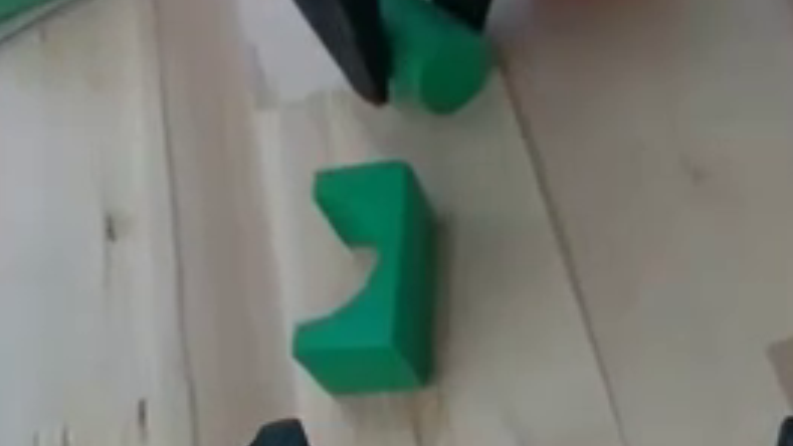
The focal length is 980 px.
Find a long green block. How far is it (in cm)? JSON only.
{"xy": [366, 351], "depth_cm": 26.0}
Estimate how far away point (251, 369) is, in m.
0.30
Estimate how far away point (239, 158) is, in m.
0.34
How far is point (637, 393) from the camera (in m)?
0.26
